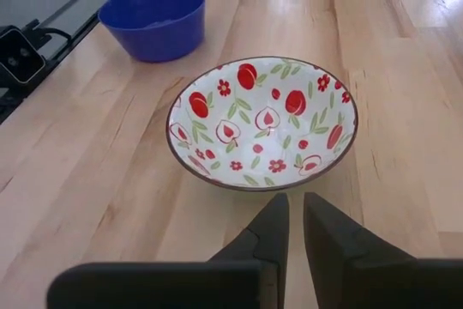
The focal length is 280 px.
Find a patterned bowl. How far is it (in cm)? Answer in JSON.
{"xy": [262, 119], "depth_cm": 22.9}
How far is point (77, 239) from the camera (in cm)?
19.0
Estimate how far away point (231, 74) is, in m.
0.213
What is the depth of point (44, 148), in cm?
24.5
